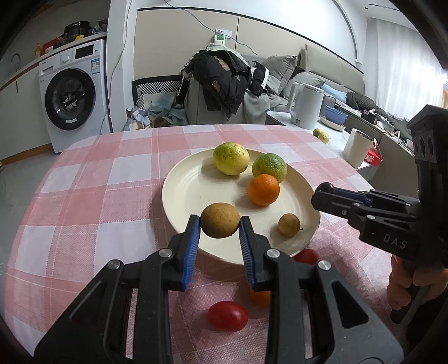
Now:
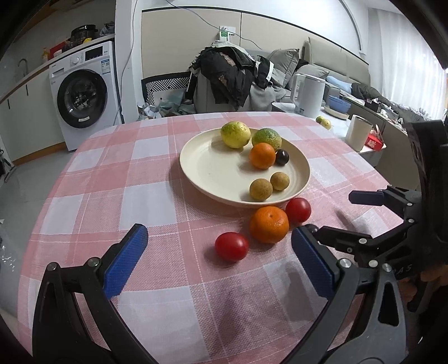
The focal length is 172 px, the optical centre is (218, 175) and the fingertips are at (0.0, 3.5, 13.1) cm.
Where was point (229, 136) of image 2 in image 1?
[224, 161]
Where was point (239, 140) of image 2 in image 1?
[236, 167]
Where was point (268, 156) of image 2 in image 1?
[272, 193]
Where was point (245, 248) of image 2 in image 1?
[244, 319]
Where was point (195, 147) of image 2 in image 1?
[182, 174]
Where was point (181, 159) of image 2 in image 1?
[165, 192]
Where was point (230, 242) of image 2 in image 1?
[226, 314]
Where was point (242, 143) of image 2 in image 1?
[239, 170]
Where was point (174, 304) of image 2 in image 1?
out of view
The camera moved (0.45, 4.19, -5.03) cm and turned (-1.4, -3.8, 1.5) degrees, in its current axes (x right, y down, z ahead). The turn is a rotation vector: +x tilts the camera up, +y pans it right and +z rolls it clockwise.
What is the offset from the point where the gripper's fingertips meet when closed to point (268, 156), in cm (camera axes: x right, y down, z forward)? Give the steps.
Same point in image 1: (272, 193)
Lens distortion: small
Without the rotation = (272, 193) rotated by (1.4, 3.8, -1.5) degrees = (285, 188)
Disparity in y = 188 − 156 = 32 px
Pixels from centre = 188 − 175 = 13 px
Depth = (focal length × move down − pixels from centre × move ahead) ÷ disparity = (172 × 4.19 − 13 × (-5.03)) ÷ 32 = (720.68 − (-65.39)) ÷ 32 = 786.07 ÷ 32 = 24.6 cm
Right of the camera = (x − centre x) × depth ÷ focal length = (268 − 218) × 24.6 ÷ 172 = 7.2 cm
Down from the camera = (y − centre y) × depth ÷ focal length = (156 − 175) × 24.6 ÷ 172 = -2.7 cm
Offset = (right, down, depth) − fingertips = (7.2, -2.7, 24.6) − (0.0, 3.5, 13.1) = (7.2, -6.2, 11.5) cm
Between the fingers? no
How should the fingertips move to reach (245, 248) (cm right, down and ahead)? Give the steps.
Same point in image 1: (244, 319)
Lens distortion: too large to triangulate
Estimated depth ≈ 14.7 cm
Right of the camera ≈ 2.5 cm
Down from the camera ≈ 6.7 cm
Offset = (right, down, depth) − fingertips = (2.5, 6.7, 14.7) − (0.0, 3.5, 13.1) = (2.5, 3.2, 1.6) cm
Between the fingers? no
